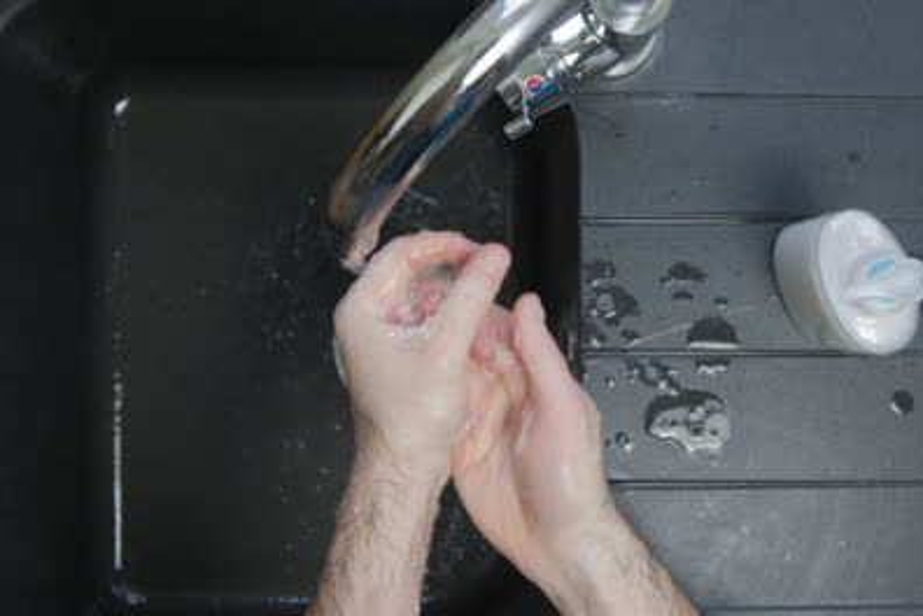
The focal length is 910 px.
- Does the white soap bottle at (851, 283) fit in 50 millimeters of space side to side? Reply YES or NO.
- NO
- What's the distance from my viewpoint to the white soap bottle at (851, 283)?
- 567 millimeters
